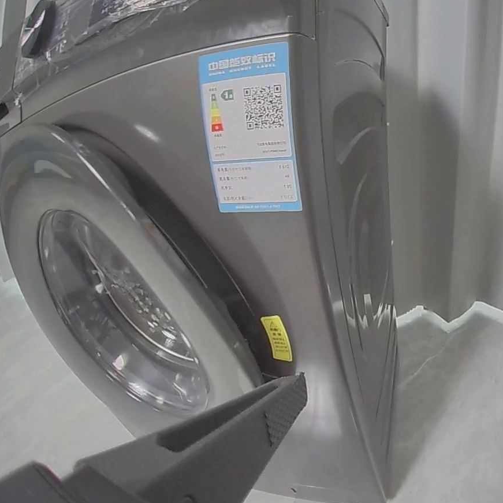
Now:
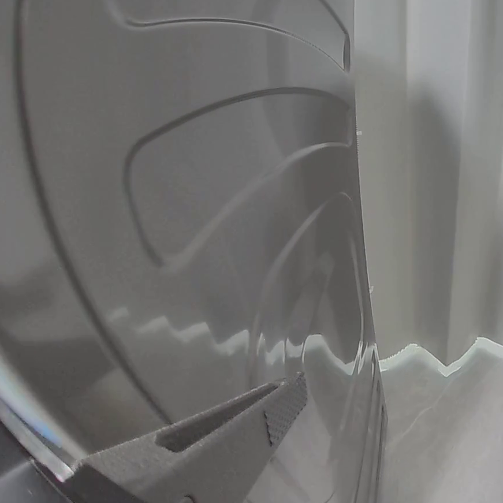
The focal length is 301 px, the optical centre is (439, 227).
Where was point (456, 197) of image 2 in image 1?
[456, 177]
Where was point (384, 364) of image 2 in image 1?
[398, 323]
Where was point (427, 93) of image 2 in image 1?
[434, 96]
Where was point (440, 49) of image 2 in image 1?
[444, 64]
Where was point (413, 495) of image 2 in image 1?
[420, 423]
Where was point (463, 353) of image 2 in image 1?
[462, 312]
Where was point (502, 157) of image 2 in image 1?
[493, 148]
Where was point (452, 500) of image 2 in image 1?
[453, 427]
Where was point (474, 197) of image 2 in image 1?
[470, 178]
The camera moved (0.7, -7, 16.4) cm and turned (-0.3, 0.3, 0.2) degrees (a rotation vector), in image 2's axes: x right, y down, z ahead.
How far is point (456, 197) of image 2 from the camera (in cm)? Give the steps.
Same point in image 1: (456, 177)
Lens distortion: small
With the camera's turn undone = (456, 177) rotated by (0.3, -0.3, -0.2) degrees = (454, 175)
Shift in y = 175 - 197 = -22 px
Pixels from centre = 175 - 227 = -52 px
Depth = (focal length * move down - pixels from centre * move ahead) / shift = (301 * (-7) - (-52) * 16.4) / (-22) = (-2107 - (-852.8)) / (-22) = -1254.2 / (-22) = 57.0 cm
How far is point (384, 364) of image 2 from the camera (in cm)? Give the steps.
Same point in image 1: (398, 323)
Lens distortion: too large to triangulate
Depth by eye ~ 77.0 cm
